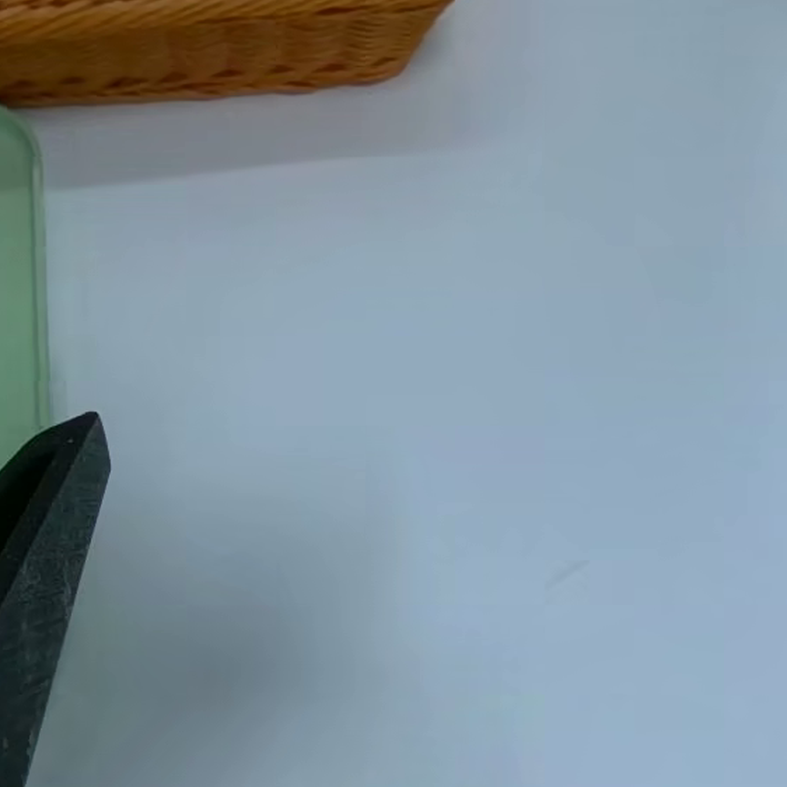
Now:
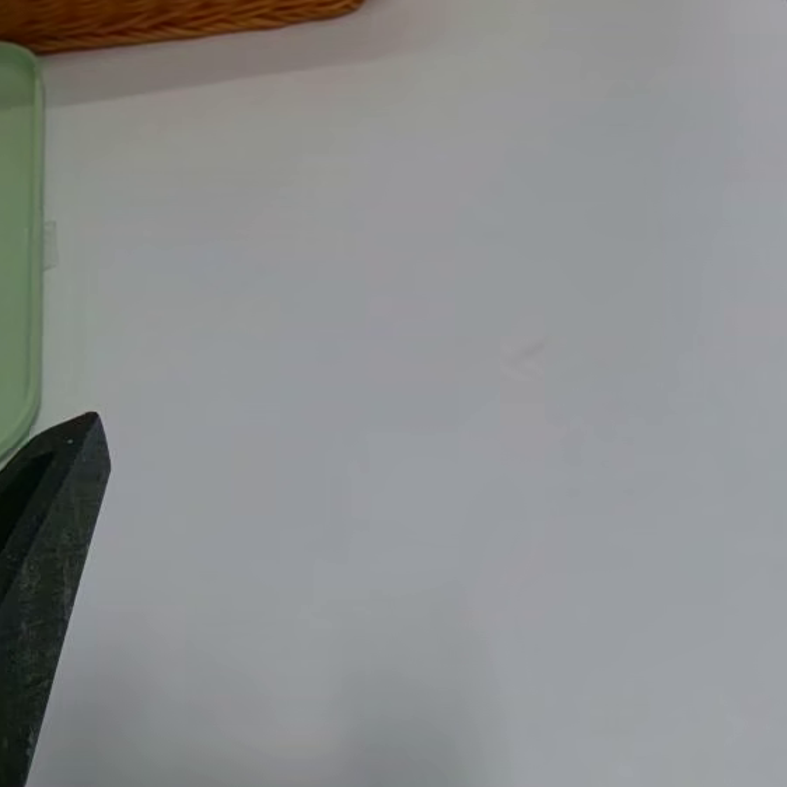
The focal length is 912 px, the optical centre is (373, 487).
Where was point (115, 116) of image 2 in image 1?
[124, 211]
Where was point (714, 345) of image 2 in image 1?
[749, 571]
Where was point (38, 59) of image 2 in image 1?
[30, 121]
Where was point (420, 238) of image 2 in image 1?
[458, 411]
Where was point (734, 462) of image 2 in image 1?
[753, 715]
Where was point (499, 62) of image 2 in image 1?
[554, 165]
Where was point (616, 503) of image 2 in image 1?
[636, 755]
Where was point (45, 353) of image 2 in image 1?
hidden
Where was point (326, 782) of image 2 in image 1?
out of view
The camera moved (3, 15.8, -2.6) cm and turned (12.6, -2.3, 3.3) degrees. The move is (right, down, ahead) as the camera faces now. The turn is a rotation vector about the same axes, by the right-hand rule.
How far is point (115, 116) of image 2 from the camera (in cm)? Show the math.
Match in image 1: (124, 211)
Lens distortion: small
Without the rotation = (124, 211) rotated by (-12.6, 2.3, -3.3) degrees = (163, 434)
Parallax in y = 434 - 116 = 318 px
Pixels from centre = 434 - 487 = -53 px
Depth = (focal length * move down - pixels from centre * move ahead) / parallax = (912 * 15.8 - (-53) * (-2.6)) / 318 = (14409.6 - 137.8) / 318 = 14271.8 / 318 = 44.9 cm
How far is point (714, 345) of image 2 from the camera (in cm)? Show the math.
Match in image 1: (749, 571)
Lens distortion: small
Without the rotation = (749, 571) rotated by (-12.6, 2.3, -3.3) degrees = (821, 759)
Parallax in y = 759 - 345 = 414 px
Pixels from centre = 759 - 487 = 272 px
Depth = (focal length * move down - pixels from centre * move ahead) / parallax = (912 * 15.8 - 272 * (-2.6)) / 414 = (14409.6 - (-707.2)) / 414 = 15116.8 / 414 = 36.5 cm
